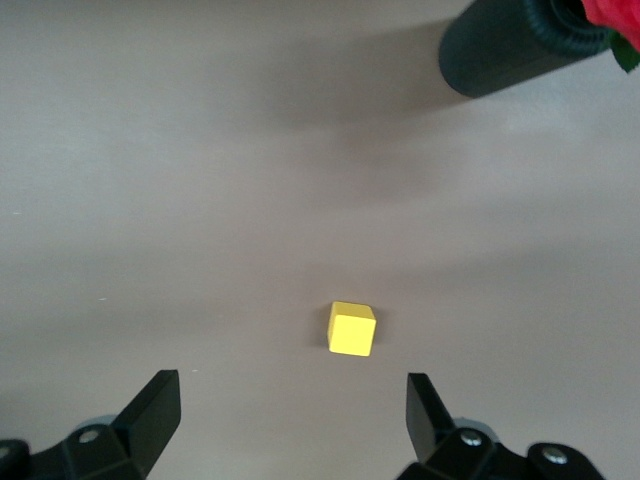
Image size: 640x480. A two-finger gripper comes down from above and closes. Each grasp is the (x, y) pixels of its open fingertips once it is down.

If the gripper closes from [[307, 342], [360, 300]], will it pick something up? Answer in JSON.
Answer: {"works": false, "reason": "slips"}

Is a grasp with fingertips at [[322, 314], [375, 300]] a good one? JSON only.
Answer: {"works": true}

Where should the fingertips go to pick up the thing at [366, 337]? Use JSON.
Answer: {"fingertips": [[322, 321], [376, 328]]}

